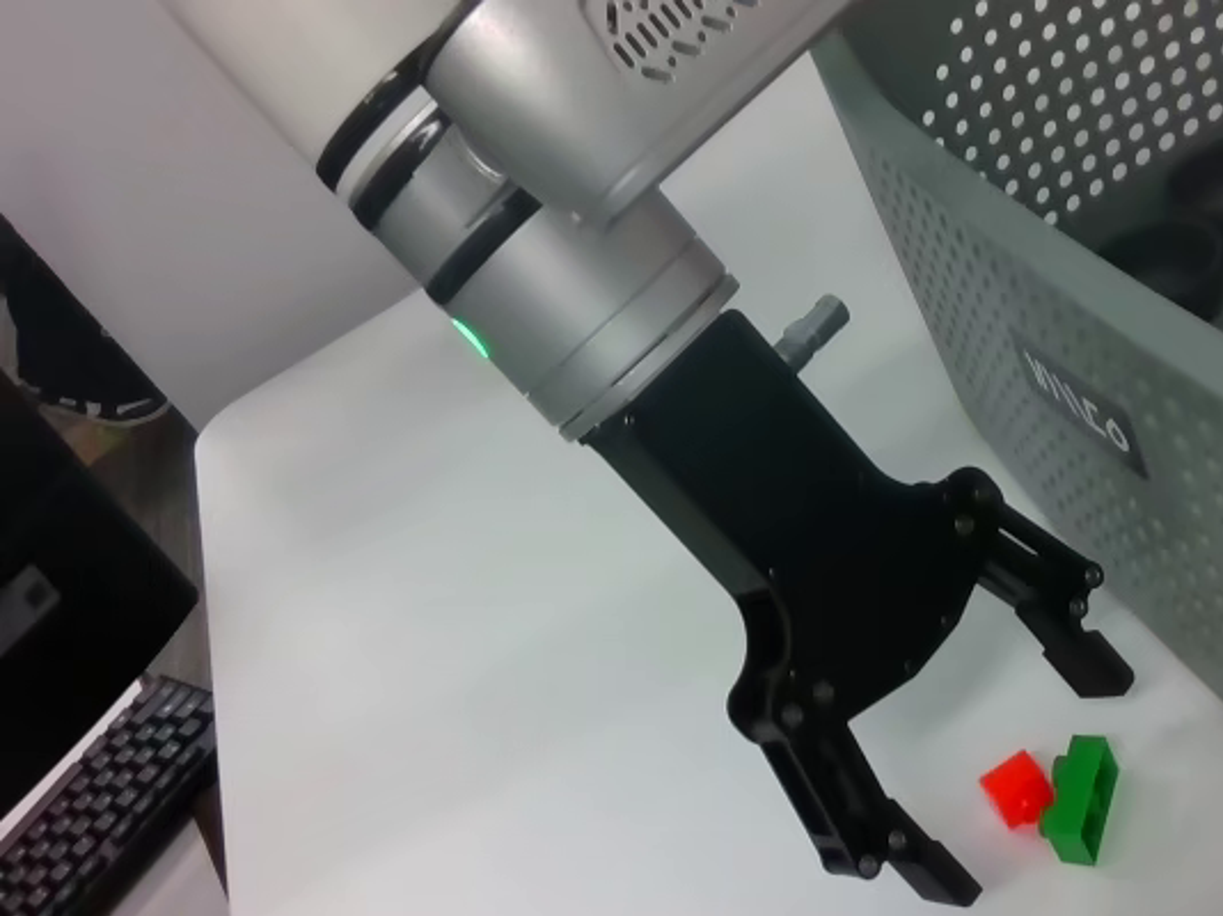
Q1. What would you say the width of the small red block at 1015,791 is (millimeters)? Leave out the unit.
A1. 16

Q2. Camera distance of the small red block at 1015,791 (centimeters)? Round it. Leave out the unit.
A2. 37

